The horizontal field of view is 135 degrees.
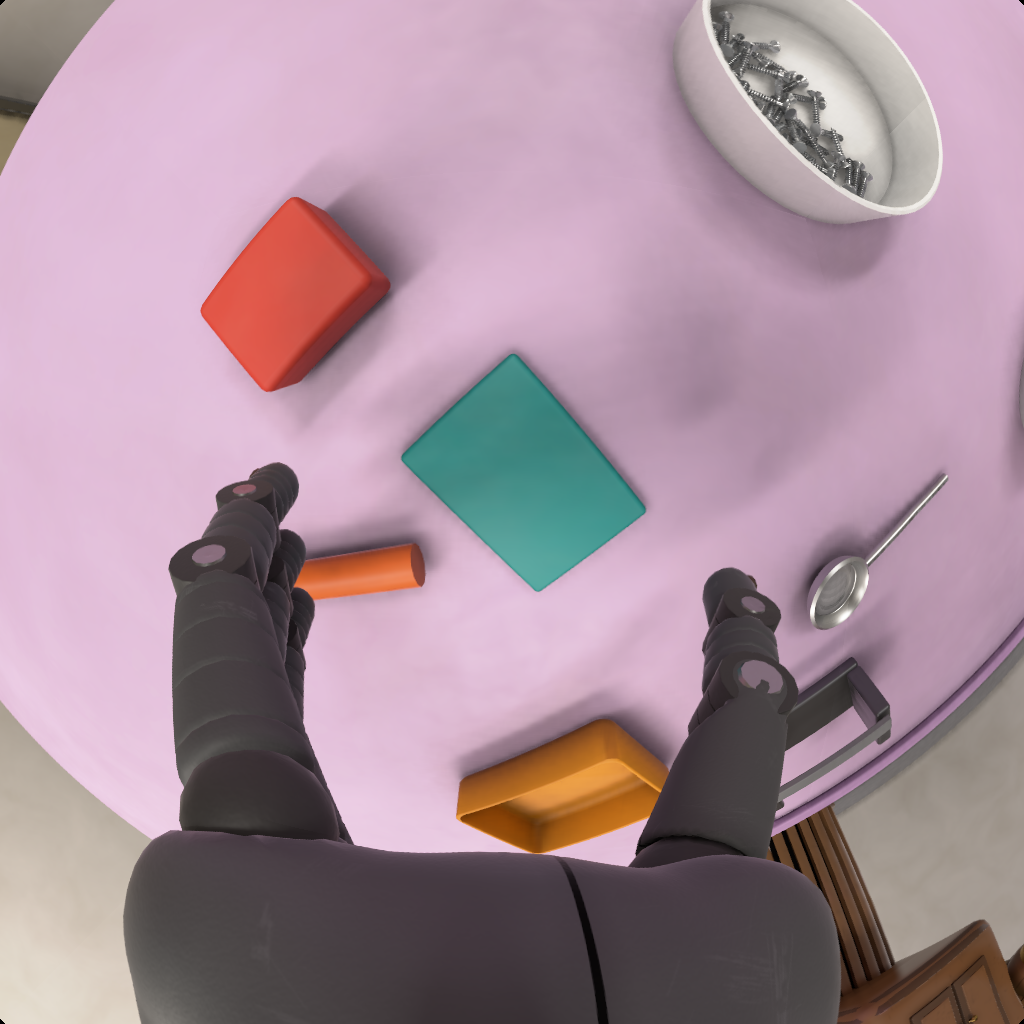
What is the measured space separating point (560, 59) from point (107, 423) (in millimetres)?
293

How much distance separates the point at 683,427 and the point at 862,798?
13.107 feet

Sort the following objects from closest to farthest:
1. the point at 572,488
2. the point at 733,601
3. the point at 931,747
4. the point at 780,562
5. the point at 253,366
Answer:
1. the point at 733,601
2. the point at 253,366
3. the point at 572,488
4. the point at 780,562
5. the point at 931,747

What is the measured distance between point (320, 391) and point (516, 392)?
84 mm

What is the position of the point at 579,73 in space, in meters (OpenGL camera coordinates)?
(0.027, 0.179, -0.111)

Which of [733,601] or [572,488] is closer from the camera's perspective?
[733,601]

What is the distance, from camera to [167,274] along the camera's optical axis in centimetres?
14.1

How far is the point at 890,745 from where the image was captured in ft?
1.00

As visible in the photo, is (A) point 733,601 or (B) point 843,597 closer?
(A) point 733,601

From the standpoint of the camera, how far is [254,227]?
0.447ft

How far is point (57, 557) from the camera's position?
0.688ft

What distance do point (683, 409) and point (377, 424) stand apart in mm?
129

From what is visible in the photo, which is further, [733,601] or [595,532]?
[595,532]

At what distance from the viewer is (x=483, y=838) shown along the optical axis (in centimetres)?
32.8

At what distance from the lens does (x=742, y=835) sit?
48 millimetres

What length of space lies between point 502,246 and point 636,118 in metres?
0.08

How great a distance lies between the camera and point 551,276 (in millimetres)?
150

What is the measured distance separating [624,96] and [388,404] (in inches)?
6.60

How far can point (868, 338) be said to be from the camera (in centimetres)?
15.1

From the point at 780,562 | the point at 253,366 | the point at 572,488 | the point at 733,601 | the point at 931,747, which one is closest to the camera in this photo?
the point at 733,601

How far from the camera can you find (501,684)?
0.23m

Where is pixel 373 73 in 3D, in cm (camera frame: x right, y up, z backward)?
(-5.8, 18.4, -10.9)

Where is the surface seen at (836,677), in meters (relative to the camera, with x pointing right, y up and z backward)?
(0.230, -0.117, -0.232)
